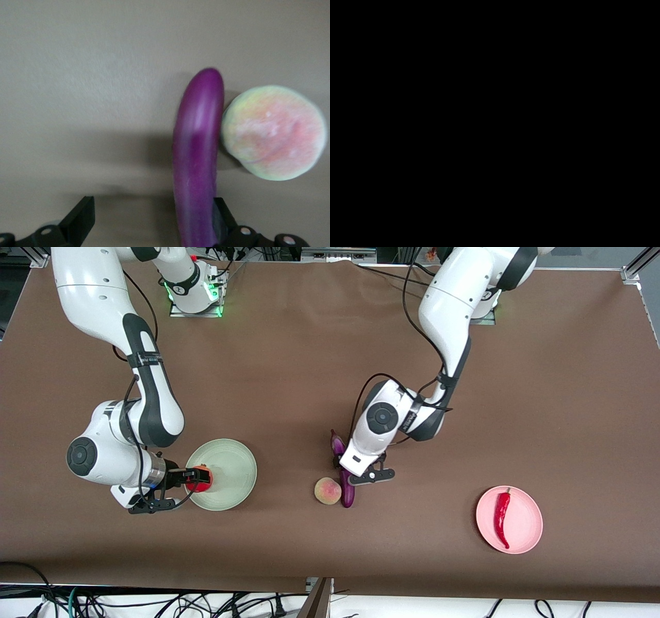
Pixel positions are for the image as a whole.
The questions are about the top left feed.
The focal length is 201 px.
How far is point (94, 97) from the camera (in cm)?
18.4
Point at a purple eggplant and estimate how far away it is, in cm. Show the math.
Pixel: (195, 154)
Edge pixels: (172, 155), (216, 158)
Span in pixels = sqrt((216 - 172)**2 + (158 - 155)**2) = 44 px
Real span ~ 3.8 cm
Distance = focal length * real span / span in pixels = 201 * 3.8 / 44 = 17.4 cm
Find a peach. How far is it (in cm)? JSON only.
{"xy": [273, 133], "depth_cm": 14.2}
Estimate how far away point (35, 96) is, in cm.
17.6
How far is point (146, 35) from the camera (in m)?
0.187
